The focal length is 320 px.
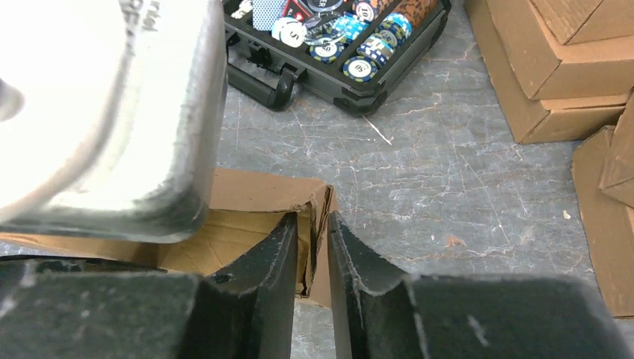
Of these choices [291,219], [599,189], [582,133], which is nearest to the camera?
[291,219]

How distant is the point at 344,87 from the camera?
1.211 feet

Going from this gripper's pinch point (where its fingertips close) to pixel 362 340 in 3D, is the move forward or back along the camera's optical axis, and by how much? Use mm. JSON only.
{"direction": "back", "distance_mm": 92}

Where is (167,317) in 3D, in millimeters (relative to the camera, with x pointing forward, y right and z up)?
(32, -15, -13)

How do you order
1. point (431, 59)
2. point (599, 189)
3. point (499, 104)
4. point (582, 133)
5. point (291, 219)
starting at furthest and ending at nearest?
point (431, 59) > point (499, 104) > point (582, 133) > point (599, 189) > point (291, 219)

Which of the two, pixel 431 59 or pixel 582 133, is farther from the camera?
pixel 431 59

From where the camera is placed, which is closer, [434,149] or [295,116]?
[434,149]

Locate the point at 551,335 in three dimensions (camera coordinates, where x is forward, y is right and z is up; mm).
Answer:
(30, 22, -15)

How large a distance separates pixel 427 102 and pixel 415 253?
0.20m

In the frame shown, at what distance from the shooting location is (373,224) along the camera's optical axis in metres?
0.35

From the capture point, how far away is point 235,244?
6.14 inches

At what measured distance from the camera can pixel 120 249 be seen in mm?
165

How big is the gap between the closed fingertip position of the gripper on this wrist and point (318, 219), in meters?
0.006

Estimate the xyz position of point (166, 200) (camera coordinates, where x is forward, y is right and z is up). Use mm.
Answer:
(47, -22, -3)

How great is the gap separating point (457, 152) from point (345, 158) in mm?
133

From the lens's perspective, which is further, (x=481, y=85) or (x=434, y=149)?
(x=481, y=85)

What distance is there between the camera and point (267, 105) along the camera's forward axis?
429mm

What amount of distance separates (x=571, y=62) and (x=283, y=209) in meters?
0.31

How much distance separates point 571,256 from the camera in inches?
12.68

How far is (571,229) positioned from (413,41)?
0.27 metres

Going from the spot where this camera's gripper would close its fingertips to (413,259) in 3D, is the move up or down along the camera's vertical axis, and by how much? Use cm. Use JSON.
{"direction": "down", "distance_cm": 6.5}

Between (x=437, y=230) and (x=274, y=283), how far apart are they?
1.016ft

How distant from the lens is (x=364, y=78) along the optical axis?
0.38m

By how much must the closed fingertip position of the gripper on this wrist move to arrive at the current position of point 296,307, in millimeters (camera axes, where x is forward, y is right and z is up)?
(175, -18, -110)

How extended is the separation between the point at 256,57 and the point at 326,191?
31.3 cm

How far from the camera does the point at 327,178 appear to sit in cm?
38.4

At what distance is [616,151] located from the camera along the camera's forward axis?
0.29 meters
